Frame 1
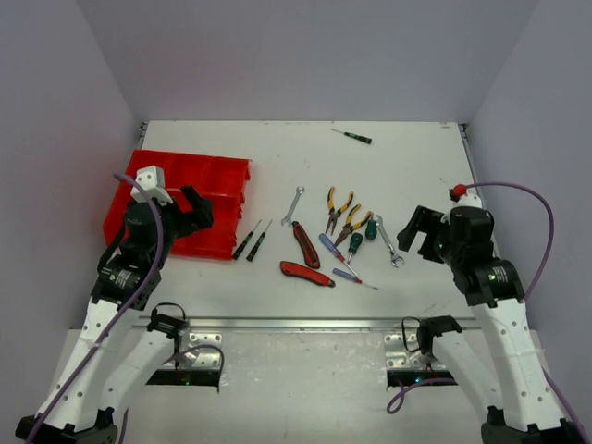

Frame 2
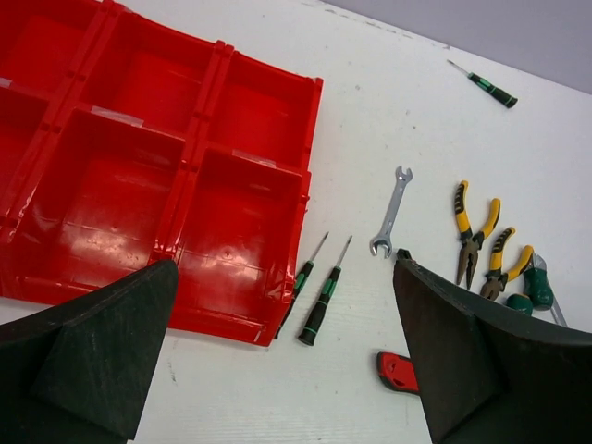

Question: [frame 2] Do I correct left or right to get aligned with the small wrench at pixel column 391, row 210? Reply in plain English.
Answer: Looks like right.

